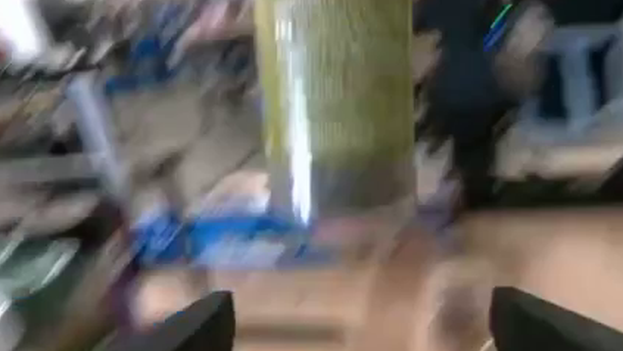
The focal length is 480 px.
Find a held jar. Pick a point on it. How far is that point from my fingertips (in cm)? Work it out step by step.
Where the fingertips would meet: at (365, 310), depth ≈ 11.0 cm
Held jar: at (336, 90), depth ≈ 11.4 cm
Ahead = object depth - fingertip depth = 11.4 - 11.0 = 0.4 cm
Right of the fingertips ≈ -0.6 cm
Down from the fingertips ≈ -5.2 cm
Distance = √(ahead² + right² + down²) = √(0.4² + (-0.6)² + (-5.2)²) = 5.2 cm
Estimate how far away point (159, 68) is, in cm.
340.9
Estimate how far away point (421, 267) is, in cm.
44.7
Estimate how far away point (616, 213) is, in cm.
47.5
